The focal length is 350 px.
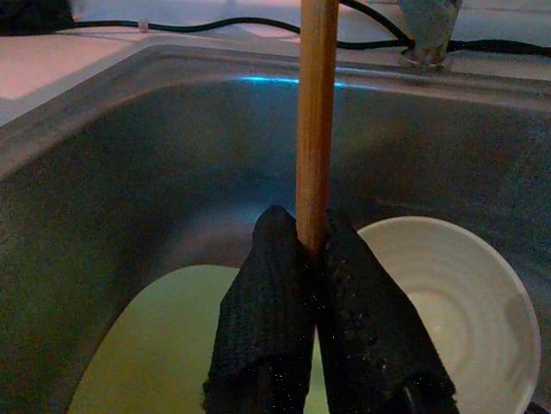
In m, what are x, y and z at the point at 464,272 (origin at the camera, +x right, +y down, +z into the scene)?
(0.144, 0.052, 0.264)

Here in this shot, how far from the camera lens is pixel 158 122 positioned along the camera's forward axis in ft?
1.013

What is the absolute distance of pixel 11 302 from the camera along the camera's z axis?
0.207 metres

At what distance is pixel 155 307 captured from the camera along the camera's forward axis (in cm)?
30.9

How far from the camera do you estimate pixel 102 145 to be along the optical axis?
0.267m

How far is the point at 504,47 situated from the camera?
1.099 feet

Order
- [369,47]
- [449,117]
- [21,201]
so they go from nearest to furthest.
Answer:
[21,201] → [449,117] → [369,47]

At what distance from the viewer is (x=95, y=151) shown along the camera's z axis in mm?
262

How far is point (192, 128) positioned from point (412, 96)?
0.661 ft

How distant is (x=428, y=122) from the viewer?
308 mm

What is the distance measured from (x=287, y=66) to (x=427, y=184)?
0.177 m

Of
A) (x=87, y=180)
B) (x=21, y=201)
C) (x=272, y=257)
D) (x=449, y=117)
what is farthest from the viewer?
(x=449, y=117)

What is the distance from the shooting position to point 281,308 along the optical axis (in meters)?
0.061

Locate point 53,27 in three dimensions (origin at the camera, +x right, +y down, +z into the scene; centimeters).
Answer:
(-25.6, -20.4, 39.9)

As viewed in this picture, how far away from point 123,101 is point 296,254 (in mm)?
261

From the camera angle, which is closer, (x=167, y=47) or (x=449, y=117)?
(x=449, y=117)

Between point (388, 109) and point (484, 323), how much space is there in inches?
7.38

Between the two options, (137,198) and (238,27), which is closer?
(137,198)

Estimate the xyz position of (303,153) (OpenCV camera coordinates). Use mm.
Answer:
(7, -12, 84)

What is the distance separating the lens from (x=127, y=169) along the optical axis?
0.961ft

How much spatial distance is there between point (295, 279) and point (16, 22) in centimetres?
48.7

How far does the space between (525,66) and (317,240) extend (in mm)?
349

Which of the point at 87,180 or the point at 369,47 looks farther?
the point at 369,47
